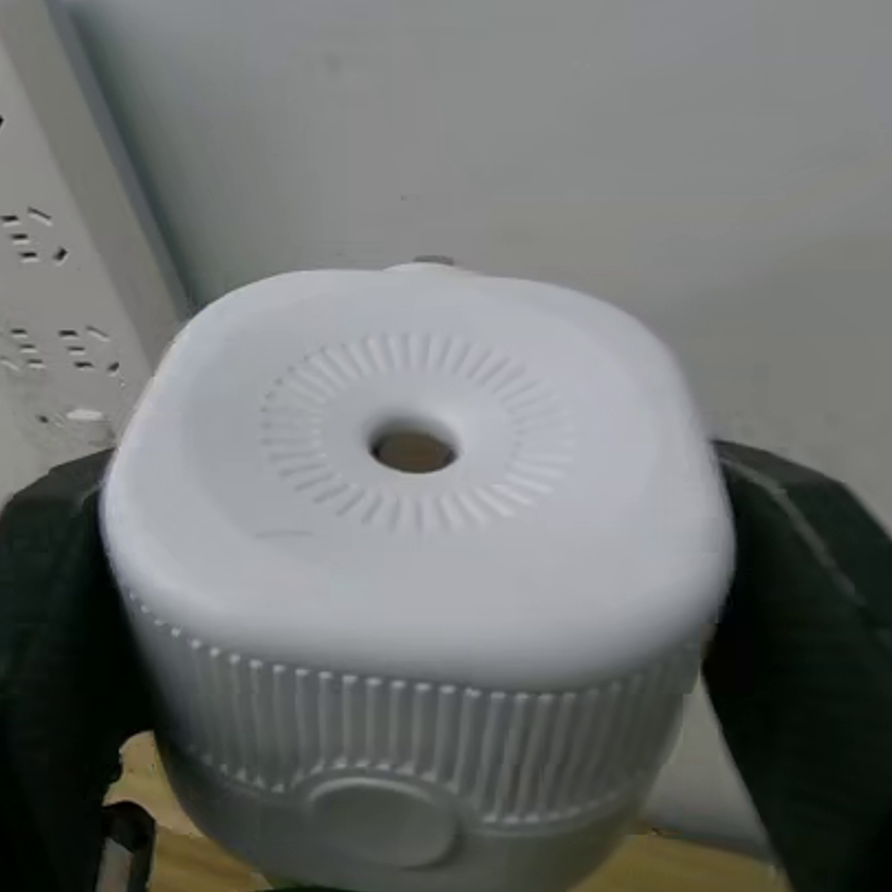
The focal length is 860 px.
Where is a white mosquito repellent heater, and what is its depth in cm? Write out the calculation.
Position in the image: (415, 509)
Opposite edges: (107, 538), (709, 624)
Size in pixels = sqrt((709 - 107)**2 + (624 - 538)**2) = 608 px
Actual size ~ 4.8 cm
Depth = focal length * actual size / size in pixels = 860 * 4.8 / 608 = 6.8 cm
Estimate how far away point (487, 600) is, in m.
0.064
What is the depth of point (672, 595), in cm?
6.5
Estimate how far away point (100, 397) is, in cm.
28.2
